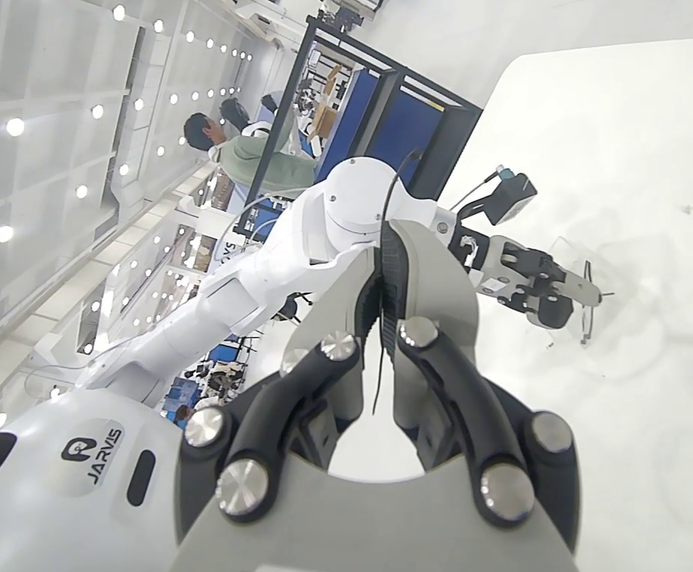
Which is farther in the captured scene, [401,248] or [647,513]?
[647,513]

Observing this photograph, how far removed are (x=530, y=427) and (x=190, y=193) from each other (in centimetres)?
741.5

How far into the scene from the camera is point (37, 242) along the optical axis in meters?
4.733

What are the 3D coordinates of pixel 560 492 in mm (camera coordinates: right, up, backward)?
(39, -37, -64)

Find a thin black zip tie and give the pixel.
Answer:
(386, 202)

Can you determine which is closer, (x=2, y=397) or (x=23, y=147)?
(x=23, y=147)

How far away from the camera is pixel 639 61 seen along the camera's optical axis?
0.385 meters

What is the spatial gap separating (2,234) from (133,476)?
5.291 meters

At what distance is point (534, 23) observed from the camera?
175.3 centimetres

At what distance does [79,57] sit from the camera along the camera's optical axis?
4.008m

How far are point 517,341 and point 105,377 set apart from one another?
24.13 inches

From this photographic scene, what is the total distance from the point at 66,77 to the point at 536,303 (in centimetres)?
556.0

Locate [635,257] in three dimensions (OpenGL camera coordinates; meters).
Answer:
(0.307, 0.028, -0.349)

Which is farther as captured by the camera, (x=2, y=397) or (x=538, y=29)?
(x=2, y=397)

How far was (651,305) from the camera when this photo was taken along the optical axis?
0.325 m

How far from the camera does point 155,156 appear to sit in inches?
253.25

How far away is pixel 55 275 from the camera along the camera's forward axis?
5.241 meters

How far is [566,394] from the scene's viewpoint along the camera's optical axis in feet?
1.284
